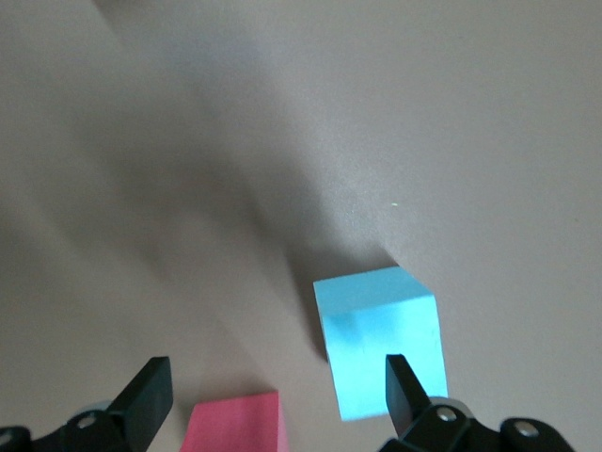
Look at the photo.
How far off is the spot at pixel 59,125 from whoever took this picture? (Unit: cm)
Estimated at 21 centimeters.

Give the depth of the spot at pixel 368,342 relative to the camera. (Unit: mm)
Its depth is about 185 millimeters.

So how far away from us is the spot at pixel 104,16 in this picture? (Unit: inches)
I'd estimate 8 inches.

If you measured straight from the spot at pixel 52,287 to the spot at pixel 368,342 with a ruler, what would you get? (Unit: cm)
Around 20 centimeters, point to point.

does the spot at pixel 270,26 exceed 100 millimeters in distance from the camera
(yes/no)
yes

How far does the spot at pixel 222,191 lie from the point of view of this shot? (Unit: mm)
The camera is 225 millimeters from the spot at pixel 222,191.

